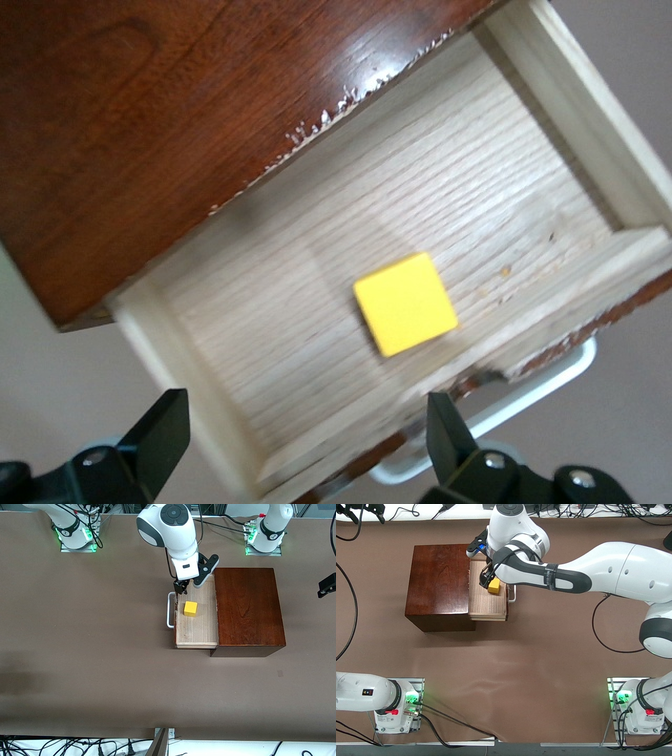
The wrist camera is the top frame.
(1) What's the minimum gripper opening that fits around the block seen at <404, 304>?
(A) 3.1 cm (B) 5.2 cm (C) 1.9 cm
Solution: B
